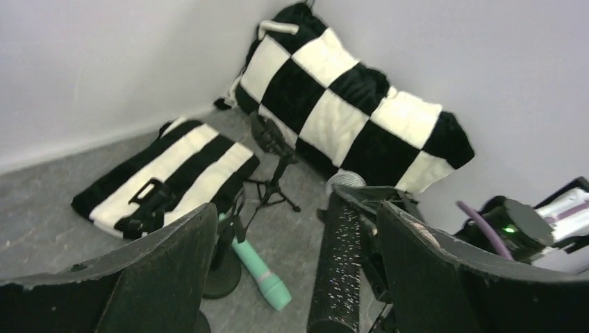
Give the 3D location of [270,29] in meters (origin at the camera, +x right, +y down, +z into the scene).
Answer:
(-0.080, -0.384, 0.832)

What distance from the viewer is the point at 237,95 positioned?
934 mm

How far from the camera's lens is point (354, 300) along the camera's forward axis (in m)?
0.232

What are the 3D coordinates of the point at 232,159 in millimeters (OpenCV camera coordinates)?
(-171, -19, 770)

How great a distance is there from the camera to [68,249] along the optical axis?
0.520 meters

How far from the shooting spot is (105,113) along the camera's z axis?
67.9 centimetres

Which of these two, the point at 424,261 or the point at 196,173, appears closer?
the point at 424,261

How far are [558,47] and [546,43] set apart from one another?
2.3 cm

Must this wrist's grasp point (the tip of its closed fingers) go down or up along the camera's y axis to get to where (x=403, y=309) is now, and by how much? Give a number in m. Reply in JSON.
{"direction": "down", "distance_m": 0.032}

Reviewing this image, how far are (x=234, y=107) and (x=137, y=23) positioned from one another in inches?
15.67

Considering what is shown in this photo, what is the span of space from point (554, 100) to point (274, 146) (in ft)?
2.060

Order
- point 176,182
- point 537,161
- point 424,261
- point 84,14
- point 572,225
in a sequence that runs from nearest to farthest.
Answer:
point 424,261 → point 572,225 → point 84,14 → point 176,182 → point 537,161

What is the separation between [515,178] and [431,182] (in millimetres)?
198

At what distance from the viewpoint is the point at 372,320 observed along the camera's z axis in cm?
65.0

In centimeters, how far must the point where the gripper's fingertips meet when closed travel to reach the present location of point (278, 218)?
60.2

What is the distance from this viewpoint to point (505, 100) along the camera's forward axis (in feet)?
2.312

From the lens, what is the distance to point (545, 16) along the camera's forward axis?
0.611m

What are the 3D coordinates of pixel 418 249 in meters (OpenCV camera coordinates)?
(0.036, 0.025, 0.092)

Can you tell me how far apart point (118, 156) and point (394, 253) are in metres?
0.729

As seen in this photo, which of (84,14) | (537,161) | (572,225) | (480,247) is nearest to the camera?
(480,247)

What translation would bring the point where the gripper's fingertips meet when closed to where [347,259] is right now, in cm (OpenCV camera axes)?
(4.4, 6.2, 11.3)

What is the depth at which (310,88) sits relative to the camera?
794mm

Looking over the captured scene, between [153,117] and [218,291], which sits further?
[153,117]

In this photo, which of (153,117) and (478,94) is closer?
(478,94)

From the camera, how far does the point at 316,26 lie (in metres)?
0.850

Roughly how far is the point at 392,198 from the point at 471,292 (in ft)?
0.975

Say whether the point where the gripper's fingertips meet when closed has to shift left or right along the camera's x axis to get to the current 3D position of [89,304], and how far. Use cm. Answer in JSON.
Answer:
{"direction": "left", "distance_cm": 3.8}
